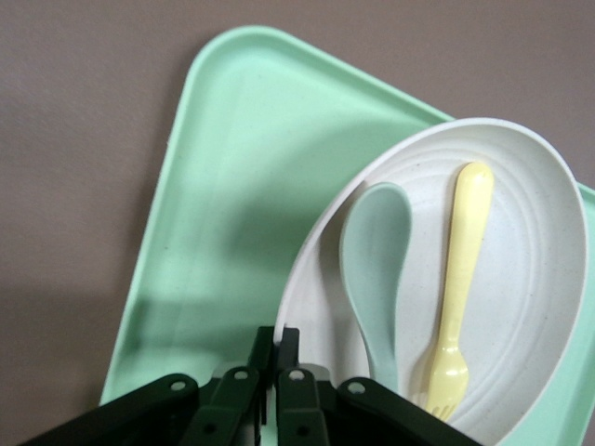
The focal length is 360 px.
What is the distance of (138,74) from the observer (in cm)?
14.7

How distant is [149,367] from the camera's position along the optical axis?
163 millimetres

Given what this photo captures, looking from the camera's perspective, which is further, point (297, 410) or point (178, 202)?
point (178, 202)

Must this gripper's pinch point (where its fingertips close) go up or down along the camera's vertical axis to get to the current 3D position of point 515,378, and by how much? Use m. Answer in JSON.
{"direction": "down", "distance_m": 0.032}

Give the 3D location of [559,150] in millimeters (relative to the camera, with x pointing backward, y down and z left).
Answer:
(-255, -54, -185)

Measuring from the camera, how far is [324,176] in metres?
0.182

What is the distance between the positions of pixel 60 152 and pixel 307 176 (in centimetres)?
10.5

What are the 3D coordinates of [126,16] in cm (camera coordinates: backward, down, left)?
(-14.2, -8.4, 6.9)

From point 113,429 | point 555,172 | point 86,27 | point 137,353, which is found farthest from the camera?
point 555,172

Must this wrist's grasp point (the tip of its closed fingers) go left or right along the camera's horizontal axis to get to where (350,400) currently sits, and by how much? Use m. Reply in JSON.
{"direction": "right", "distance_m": 0.025}

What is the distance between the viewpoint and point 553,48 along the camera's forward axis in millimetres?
238

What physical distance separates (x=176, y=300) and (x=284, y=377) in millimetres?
70

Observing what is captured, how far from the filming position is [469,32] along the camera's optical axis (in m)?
0.208

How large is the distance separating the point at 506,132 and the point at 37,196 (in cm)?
20.5

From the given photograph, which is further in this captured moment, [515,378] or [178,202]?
[515,378]

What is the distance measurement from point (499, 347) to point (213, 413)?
0.200 metres

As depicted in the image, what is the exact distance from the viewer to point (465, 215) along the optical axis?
7.63 inches

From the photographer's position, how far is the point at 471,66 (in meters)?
0.213

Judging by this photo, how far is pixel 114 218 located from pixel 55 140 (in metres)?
0.037

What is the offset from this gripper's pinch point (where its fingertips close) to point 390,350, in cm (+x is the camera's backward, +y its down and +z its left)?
(-1.3, -0.1, -5.5)

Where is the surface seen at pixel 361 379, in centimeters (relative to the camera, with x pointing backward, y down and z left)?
(-11.5, 4.9, -2.0)

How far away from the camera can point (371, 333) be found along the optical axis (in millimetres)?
172

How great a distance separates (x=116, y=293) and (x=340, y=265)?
9.9 centimetres

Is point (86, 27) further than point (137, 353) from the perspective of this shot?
No

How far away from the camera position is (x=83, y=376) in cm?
15.5

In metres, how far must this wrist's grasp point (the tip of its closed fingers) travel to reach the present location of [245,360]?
0.024

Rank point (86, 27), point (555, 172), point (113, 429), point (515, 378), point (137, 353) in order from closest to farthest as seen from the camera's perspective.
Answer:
point (113, 429), point (86, 27), point (137, 353), point (555, 172), point (515, 378)
